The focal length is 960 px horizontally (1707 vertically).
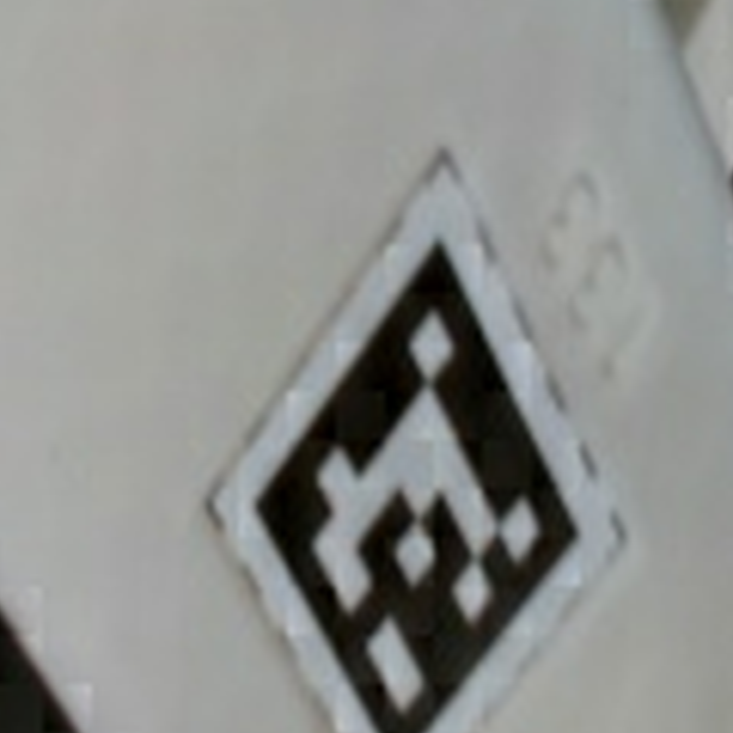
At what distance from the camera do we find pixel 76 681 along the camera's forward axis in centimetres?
8.0

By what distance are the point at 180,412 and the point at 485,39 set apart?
0.029 meters

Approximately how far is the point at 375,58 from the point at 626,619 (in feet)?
0.115

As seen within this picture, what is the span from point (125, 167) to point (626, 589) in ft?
0.151

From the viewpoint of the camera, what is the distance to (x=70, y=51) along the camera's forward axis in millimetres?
70

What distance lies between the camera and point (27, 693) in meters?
0.276

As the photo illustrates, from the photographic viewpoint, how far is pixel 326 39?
0.072 metres

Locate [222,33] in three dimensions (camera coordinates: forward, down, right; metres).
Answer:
(0.071, -0.014, -0.011)

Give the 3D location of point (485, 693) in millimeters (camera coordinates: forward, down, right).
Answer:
(85, 16, 10)

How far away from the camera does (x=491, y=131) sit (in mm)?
74

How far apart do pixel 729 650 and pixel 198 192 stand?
0.166 ft

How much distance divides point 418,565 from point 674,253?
0.97 inches

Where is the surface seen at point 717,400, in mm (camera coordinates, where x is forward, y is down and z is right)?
(81, 2, 28)

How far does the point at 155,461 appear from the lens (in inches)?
3.05

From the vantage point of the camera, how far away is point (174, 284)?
0.245 feet

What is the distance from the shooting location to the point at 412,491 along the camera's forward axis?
8.0cm

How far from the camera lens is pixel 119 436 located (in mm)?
77
